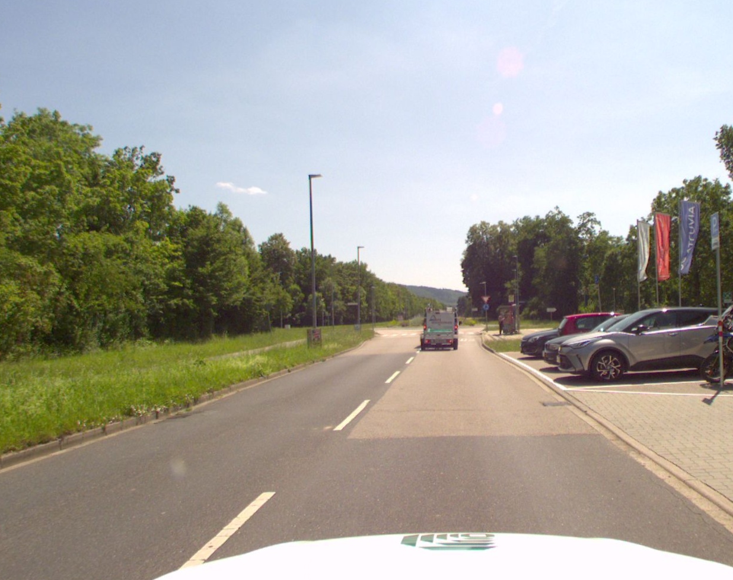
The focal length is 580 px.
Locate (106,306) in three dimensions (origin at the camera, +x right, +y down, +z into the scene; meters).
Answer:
(-12.33, 0.84, 29.78)

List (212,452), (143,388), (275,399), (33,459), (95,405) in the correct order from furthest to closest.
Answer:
(275,399) > (143,388) > (95,405) > (33,459) > (212,452)

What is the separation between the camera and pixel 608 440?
665 cm

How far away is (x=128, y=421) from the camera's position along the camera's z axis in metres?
10.1

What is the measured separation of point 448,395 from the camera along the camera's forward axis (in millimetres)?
11462

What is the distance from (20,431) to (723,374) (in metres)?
11.7

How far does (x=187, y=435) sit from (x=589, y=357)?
809cm

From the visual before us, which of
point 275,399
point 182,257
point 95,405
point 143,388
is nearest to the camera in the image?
point 95,405

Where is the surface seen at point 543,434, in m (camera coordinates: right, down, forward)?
(2.32, 1.86, 7.17)

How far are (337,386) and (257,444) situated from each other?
6.80 metres

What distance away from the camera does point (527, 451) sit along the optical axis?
636cm

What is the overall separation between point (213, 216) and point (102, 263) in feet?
62.7

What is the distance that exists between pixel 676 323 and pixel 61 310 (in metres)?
27.2

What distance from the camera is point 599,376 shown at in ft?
38.6

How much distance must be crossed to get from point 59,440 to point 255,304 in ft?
138

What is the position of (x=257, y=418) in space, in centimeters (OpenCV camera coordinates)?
(-175, 213, 983)

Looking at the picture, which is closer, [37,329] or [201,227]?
[37,329]

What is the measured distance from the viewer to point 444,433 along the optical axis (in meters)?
7.60

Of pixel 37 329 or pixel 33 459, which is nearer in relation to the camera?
pixel 33 459

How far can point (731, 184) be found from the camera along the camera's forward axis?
129 feet

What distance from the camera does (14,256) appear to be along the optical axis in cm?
2488

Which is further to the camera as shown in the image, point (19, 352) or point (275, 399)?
point (19, 352)

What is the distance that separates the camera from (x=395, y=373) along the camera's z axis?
16.5 meters
